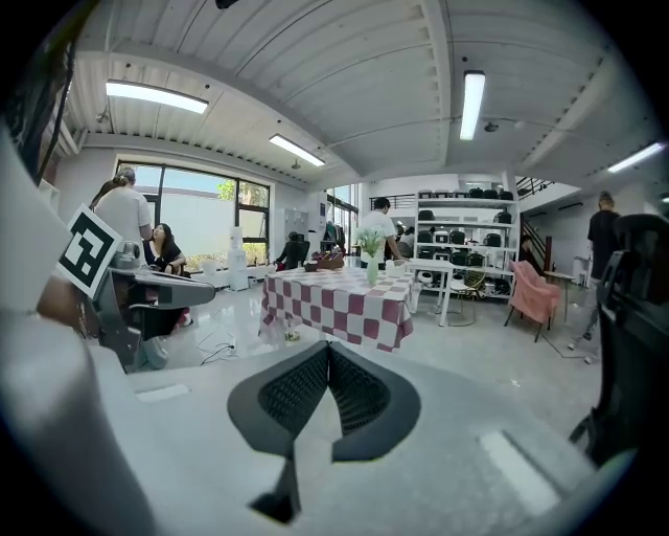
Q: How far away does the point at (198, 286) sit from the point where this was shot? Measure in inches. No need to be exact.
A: 6 in
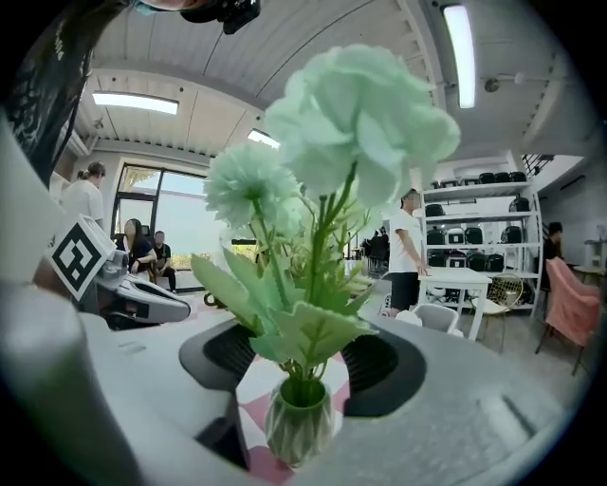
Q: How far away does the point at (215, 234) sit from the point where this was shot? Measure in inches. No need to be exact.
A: 121 in
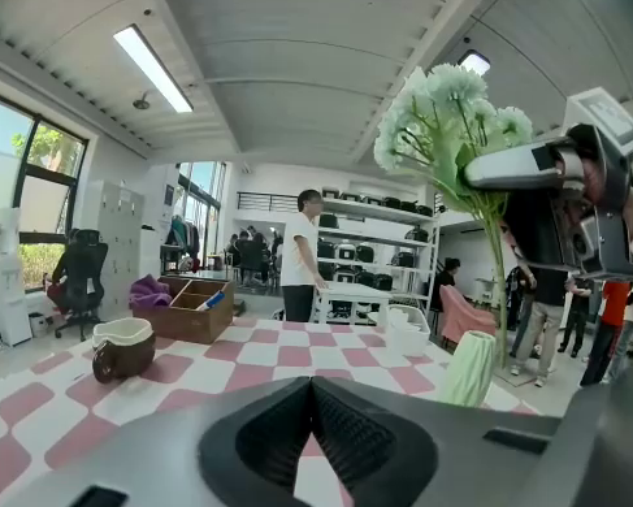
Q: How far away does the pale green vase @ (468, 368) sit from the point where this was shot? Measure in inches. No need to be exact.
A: 6 in
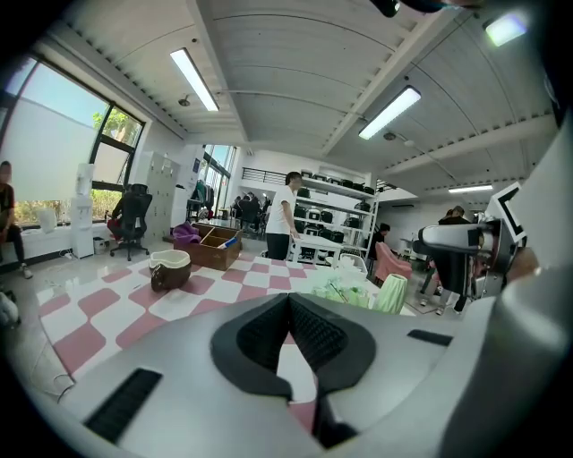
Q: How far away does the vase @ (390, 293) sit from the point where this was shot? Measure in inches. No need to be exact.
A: 7 in
